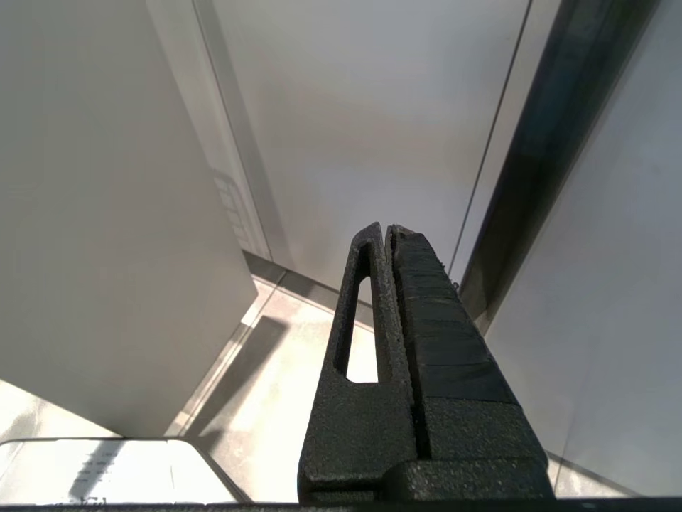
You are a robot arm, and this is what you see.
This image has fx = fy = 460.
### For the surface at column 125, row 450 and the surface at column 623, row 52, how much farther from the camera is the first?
approximately 29.0 cm

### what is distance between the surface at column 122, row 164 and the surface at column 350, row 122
approximately 21.2 cm

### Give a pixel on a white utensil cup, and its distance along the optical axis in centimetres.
white utensil cup not found

